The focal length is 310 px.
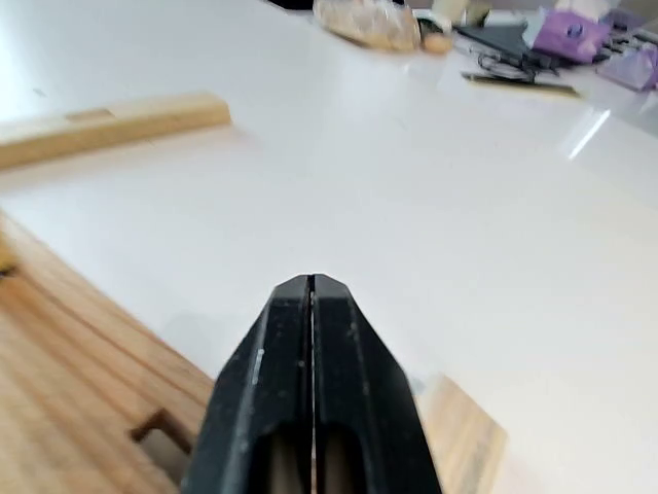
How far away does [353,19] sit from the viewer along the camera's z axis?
1.669ft

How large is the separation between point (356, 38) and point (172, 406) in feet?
1.945

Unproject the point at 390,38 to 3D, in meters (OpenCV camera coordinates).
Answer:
(0.111, -0.366, 0.506)

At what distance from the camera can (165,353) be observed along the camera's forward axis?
0.389 ft

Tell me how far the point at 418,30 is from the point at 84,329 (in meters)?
0.641

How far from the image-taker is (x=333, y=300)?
7.7cm

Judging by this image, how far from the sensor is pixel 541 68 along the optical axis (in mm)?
566

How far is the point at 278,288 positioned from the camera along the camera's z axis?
0.083 m

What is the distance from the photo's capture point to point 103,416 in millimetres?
101

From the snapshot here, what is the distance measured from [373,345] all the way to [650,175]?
0.488 m

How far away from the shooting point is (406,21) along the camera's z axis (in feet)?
1.650

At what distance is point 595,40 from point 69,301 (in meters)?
0.868

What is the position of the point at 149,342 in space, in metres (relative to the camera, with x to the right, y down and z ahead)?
(-0.067, 0.030, 0.121)

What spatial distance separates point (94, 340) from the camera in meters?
0.118

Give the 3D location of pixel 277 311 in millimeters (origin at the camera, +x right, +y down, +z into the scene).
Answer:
(-11, 11, 74)

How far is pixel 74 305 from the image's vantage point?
12.7 centimetres
